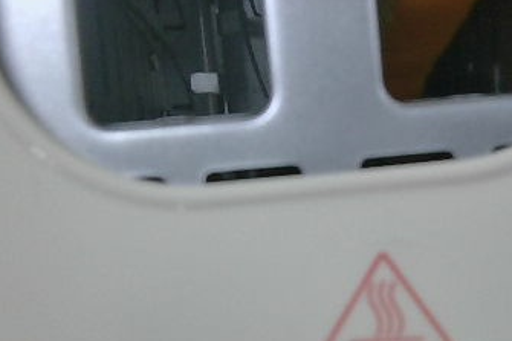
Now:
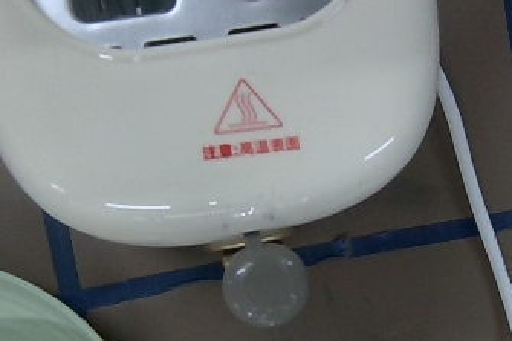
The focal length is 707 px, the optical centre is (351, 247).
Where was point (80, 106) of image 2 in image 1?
[76, 286]
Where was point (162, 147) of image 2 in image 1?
out of view
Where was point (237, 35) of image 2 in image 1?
[378, 171]
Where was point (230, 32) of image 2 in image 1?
[364, 164]
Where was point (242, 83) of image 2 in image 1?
[381, 261]
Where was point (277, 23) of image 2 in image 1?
[452, 152]
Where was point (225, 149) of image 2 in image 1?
out of view
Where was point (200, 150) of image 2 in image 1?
out of view
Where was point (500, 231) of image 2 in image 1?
out of view
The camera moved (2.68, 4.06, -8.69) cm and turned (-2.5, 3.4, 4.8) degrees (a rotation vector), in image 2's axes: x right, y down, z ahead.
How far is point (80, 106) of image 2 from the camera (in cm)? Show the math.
Same point in image 1: (76, 286)
Lens distortion: small
Without the rotation = (76, 286) rotated by (2.5, -3.4, -4.8) degrees = (30, 281)
Parallax in y = 281 − 106 = 175 px
Pixels from centre = 281 − 247 = 34 px
Depth = (focal length × move down − pixels from centre × move ahead) ÷ parallax = (707 × 4.06 − 34 × (-8.69)) ÷ 175 = (2870.42 − (-295.46)) ÷ 175 = 3165.88 ÷ 175 = 18.1 cm
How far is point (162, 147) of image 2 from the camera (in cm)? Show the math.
Same point in image 1: out of view, so can't triangulate
Depth ≈ 18.3 cm
